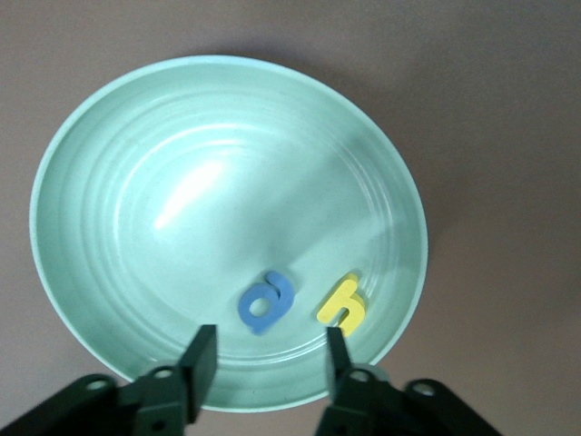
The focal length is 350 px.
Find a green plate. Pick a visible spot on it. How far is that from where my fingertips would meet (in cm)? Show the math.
Where the fingertips would meet: pixel (271, 355), depth ≈ 16.4 cm
Green plate: pixel (206, 173), depth ≈ 18.4 cm
Ahead = object depth - fingertip depth = 18.4 - 16.4 = 2.0 cm
Right of the fingertips ≈ -3.5 cm
Down from the fingertips ≈ -8.8 cm
Straight-line distance = sqrt(ahead^2 + right^2 + down^2) = sqrt(2.0^2 + (-3.5)^2 + (-8.8)^2) = 9.7 cm
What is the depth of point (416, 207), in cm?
16.5
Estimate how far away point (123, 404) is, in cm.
10.6
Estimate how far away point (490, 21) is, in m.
0.16
